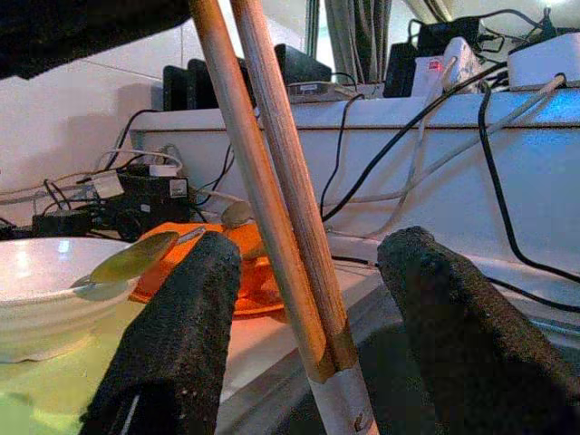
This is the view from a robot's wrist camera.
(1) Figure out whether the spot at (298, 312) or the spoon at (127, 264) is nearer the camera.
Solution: The spot at (298, 312).
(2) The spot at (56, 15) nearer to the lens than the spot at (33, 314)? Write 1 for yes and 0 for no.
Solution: 1
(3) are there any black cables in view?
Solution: yes, several of them.
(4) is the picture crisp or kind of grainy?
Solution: it's kind of grainy, with noticeable noise in the dark areas.
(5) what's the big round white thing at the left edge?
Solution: it's a white bowl.
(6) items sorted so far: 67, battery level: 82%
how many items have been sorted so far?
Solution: 67 items
